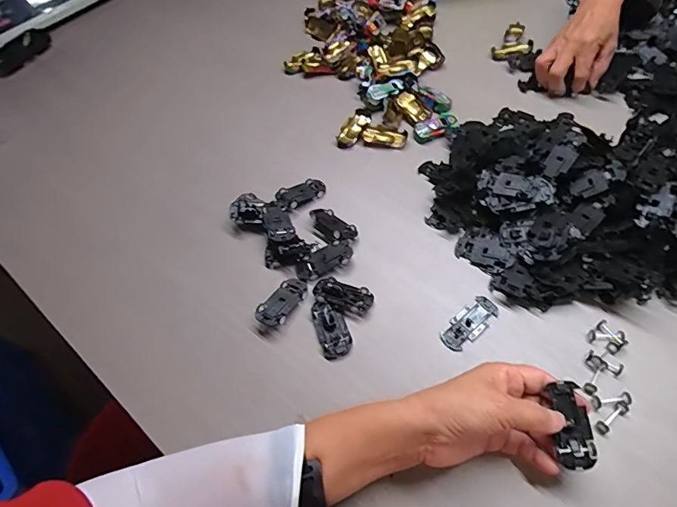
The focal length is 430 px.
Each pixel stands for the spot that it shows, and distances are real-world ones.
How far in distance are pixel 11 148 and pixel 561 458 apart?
0.892 m

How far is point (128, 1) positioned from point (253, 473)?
41.58 inches

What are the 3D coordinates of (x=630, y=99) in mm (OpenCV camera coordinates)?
(417, -220, 578)

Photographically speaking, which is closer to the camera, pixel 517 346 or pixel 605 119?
pixel 517 346

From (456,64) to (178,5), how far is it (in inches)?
27.42

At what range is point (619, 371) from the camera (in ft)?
1.217

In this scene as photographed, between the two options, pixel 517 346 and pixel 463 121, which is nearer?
pixel 517 346

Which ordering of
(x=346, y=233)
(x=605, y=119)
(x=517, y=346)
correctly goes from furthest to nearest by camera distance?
(x=605, y=119) → (x=346, y=233) → (x=517, y=346)

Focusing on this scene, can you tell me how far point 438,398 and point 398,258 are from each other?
0.638 feet

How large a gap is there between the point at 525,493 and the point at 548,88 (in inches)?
20.56

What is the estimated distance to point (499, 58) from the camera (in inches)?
25.93

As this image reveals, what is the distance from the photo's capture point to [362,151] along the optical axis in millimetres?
590

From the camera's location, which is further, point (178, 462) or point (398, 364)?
point (398, 364)

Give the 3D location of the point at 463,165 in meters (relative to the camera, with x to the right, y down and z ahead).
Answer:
(0.154, -0.107, 0.511)

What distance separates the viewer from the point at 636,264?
1.307ft

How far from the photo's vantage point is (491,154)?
511 millimetres

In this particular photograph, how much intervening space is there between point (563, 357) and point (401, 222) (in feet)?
0.745

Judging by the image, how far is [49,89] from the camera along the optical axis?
849 mm

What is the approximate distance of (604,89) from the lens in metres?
0.591

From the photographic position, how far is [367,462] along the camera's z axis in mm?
321

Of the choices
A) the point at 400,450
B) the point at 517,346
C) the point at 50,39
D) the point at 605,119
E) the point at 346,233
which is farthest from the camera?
the point at 50,39

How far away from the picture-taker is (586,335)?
39.7 centimetres

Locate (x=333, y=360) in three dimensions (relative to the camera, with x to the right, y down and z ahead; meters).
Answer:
(-0.004, 0.107, 0.428)
